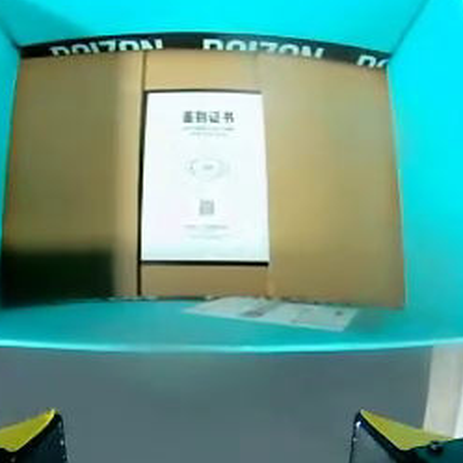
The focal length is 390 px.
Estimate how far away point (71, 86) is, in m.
0.339
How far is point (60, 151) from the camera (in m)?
0.341
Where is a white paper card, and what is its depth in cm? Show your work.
Pixel: (201, 175)
Edge pixels: (144, 178), (266, 178)
Apparent span = 266 - 144 = 122 px
True span ≈ 11.2 cm
Depth = focal length · true span / apparent span = 390 · 11.2 / 122 = 35.8 cm
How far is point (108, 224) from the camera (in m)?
0.344
